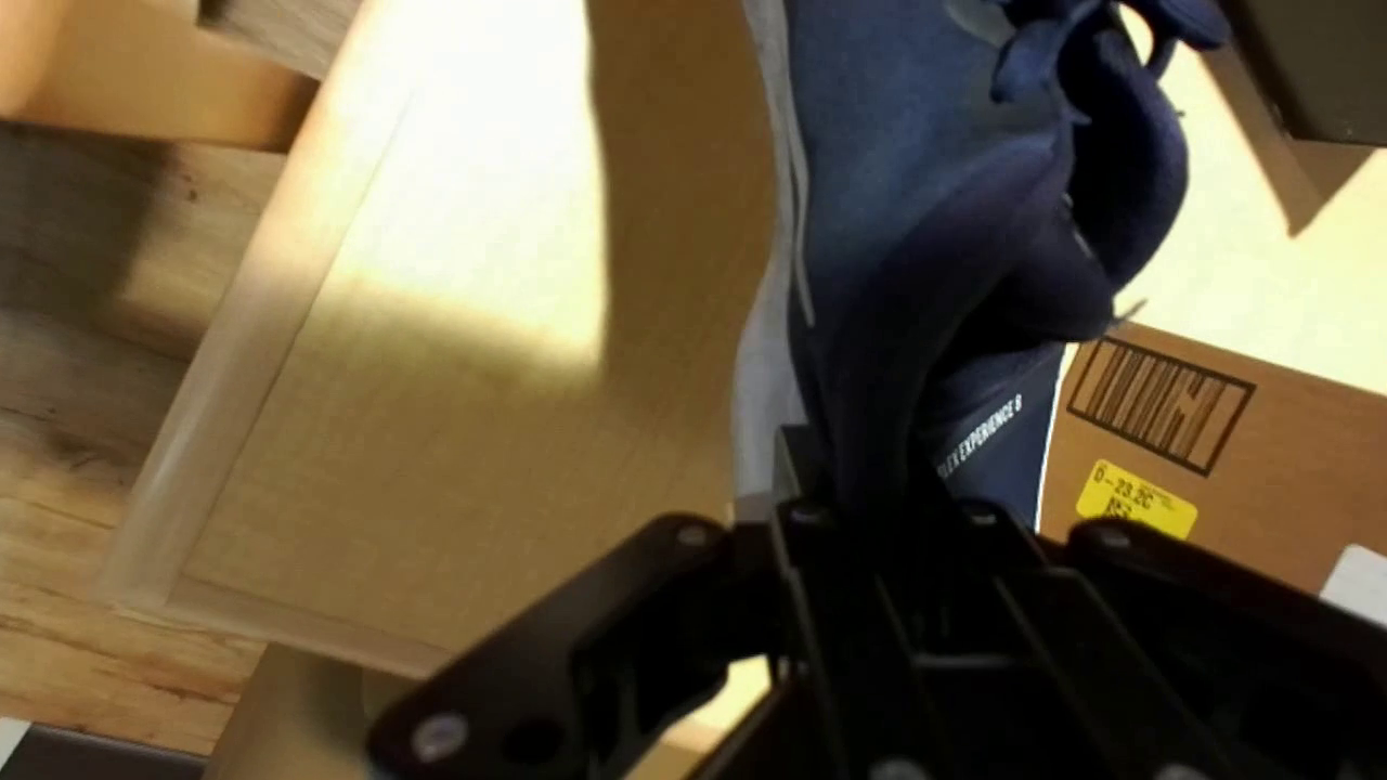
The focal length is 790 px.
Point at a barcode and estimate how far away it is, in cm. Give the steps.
Location: (1172, 404)
Edges: (1139, 444), (1176, 359)
Span in pixels = √((1176 − 1139)² + (444 − 359)²) = 93 px
Physical span ≈ 3.8 cm
Distance from the camera = focal length × physical span / span in pixels = 790 × 3.8 / 93 = 32.3 cm
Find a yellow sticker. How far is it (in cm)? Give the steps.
Location: (1119, 494)
Edges: (1085, 484), (1186, 535)
Span in pixels = √((1186 − 1085)² + (535 − 484)²) = 113 px
Physical span ≈ 4.6 cm
Distance from the camera = focal length × physical span / span in pixels = 790 × 4.6 / 113 = 32.2 cm
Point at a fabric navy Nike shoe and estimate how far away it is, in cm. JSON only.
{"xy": [903, 299], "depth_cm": 11.7}
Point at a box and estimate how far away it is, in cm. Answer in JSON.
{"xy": [1216, 445], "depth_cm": 30.4}
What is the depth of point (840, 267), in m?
0.121
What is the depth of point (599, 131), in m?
0.276
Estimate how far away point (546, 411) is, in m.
0.304
